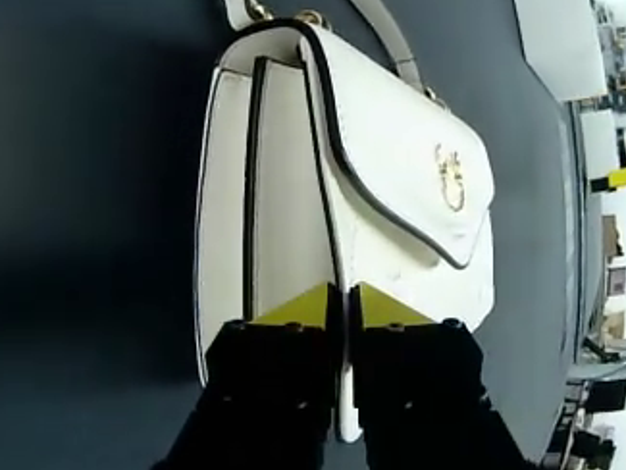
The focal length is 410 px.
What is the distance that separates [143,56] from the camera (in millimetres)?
143

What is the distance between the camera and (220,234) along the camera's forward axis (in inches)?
5.88

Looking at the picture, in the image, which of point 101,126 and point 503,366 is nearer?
point 101,126

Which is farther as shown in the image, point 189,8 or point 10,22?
point 189,8

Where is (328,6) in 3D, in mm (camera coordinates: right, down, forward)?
(8, -140, 224)

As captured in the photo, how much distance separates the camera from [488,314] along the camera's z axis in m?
0.42

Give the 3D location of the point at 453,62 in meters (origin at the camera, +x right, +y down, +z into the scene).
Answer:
(0.142, -0.170, 0.366)

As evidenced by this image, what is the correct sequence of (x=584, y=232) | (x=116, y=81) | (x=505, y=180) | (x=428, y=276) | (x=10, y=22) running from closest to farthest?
(x=10, y=22) < (x=116, y=81) < (x=428, y=276) < (x=505, y=180) < (x=584, y=232)

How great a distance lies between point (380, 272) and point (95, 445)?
0.13 m

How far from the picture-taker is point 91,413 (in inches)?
5.18

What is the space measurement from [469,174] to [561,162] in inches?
34.51

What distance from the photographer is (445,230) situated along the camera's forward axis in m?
0.16

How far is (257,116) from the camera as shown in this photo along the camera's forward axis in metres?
0.13

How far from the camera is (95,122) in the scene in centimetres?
13.2

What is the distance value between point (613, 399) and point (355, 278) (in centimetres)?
271.9

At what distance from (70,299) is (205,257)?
55 millimetres

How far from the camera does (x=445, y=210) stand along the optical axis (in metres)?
0.16

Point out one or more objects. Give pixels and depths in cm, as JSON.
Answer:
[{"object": "bag", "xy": [343, 166], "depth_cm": 11.9}]
